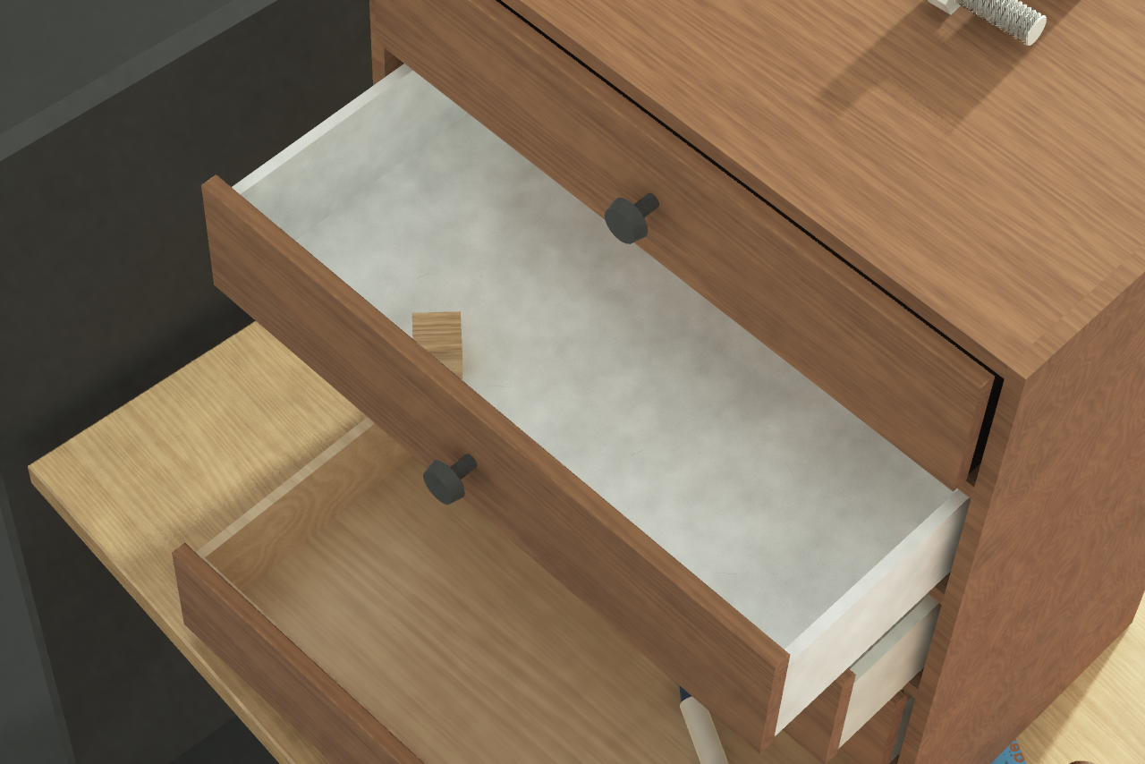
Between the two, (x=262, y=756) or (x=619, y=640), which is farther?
(x=262, y=756)

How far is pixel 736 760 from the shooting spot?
6.326ft

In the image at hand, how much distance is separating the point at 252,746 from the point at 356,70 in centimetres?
84.3

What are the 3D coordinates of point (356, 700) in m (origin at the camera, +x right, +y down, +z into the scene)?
(-0.147, 0.216, 1.835)

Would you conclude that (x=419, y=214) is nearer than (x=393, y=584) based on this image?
Yes

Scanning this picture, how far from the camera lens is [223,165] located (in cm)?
204.5

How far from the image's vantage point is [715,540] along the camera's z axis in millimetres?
1621

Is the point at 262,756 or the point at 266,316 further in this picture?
the point at 262,756

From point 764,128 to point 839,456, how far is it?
9.76 inches

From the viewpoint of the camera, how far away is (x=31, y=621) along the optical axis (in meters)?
2.326

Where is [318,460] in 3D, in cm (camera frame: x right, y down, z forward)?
(-18.5, 5.7, 196.9)

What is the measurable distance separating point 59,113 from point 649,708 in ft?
1.953

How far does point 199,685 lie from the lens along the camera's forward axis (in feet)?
8.468

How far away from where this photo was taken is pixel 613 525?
1508 mm

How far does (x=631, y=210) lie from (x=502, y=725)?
53.6cm

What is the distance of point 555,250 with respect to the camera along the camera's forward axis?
1.745 meters

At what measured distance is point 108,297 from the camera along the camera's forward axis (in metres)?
2.056
